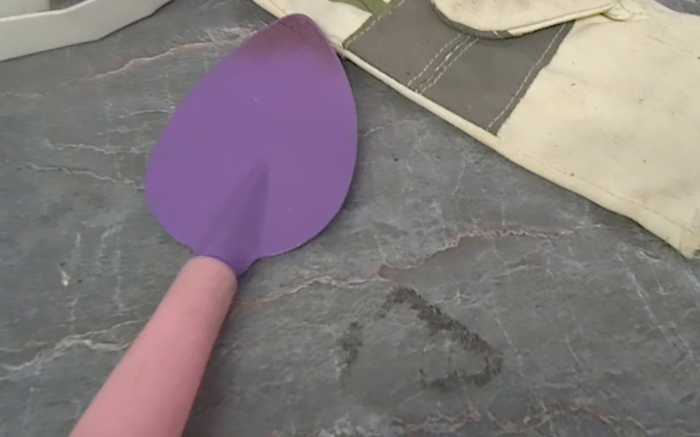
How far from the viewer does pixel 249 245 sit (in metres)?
0.21

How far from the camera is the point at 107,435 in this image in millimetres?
152

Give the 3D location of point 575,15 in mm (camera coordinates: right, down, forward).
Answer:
(107, -90, 268)

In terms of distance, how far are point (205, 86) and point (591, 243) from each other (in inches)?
6.15

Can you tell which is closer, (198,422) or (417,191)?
(198,422)

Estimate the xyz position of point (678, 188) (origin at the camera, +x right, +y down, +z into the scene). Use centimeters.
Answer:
(12.4, -1.0, 21.1)

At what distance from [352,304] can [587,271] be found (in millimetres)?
81

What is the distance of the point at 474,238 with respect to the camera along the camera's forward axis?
0.698 ft

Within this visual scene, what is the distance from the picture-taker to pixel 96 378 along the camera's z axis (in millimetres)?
193

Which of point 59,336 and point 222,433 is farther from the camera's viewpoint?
point 59,336

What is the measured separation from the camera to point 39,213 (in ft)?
0.76

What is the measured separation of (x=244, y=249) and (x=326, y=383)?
5.0 cm

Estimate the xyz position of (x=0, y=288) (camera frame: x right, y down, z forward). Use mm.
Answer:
(-107, 20, 214)

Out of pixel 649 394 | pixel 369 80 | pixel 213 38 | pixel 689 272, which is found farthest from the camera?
pixel 213 38

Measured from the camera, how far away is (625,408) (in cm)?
17.6

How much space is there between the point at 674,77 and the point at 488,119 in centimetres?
8.9

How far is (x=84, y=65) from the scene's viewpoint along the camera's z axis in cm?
27.4

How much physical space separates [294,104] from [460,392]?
0.388 feet

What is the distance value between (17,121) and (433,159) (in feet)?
0.53

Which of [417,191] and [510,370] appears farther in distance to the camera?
[417,191]

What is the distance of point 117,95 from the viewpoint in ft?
0.86

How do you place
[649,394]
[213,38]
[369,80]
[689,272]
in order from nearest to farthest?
[649,394] < [689,272] < [369,80] < [213,38]

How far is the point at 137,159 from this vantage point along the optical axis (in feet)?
0.79
